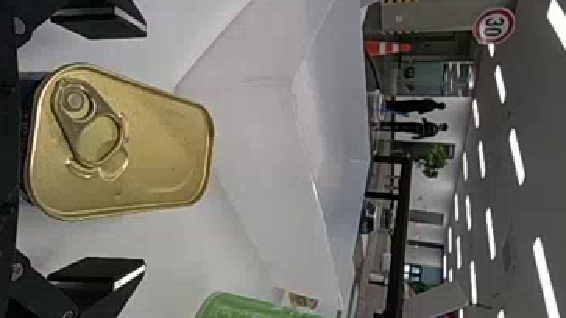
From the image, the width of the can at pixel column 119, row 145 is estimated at 5.8 centimeters.
